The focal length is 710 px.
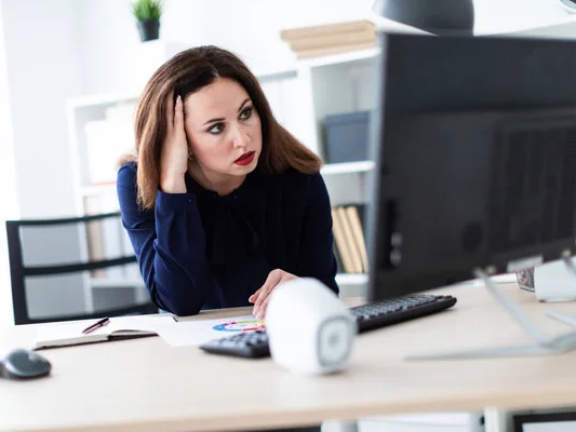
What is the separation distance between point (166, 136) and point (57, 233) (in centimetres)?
67

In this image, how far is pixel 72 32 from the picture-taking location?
3.39 metres

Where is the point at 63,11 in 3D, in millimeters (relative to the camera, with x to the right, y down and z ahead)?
(-1059, -965, 3345)

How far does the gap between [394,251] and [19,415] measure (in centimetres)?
44

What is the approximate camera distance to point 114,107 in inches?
125

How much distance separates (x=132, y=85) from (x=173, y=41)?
1.20 ft

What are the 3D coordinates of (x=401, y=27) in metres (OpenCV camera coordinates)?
(0.40, -0.66, 2.50)

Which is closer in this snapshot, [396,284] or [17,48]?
[396,284]

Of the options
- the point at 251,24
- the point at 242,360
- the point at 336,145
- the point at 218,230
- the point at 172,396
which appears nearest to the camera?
the point at 172,396

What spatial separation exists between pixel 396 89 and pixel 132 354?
54 centimetres

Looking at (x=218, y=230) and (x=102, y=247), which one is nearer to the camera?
(x=218, y=230)

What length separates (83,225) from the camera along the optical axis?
2761 millimetres

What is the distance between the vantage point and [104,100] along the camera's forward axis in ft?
10.1

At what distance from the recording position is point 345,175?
2.63 metres

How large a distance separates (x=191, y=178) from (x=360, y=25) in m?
1.07

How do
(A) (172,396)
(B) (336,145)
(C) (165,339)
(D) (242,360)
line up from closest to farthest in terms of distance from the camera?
(A) (172,396)
(D) (242,360)
(C) (165,339)
(B) (336,145)

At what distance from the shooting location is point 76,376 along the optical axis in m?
0.92

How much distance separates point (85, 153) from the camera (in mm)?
3185

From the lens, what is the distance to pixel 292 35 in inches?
98.8

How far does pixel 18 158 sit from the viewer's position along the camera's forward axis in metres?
3.08

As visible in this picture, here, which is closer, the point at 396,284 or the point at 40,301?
the point at 396,284

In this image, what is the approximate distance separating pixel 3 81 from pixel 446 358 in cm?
273

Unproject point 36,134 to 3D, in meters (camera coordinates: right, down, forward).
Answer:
(-1.12, -0.36, 3.17)
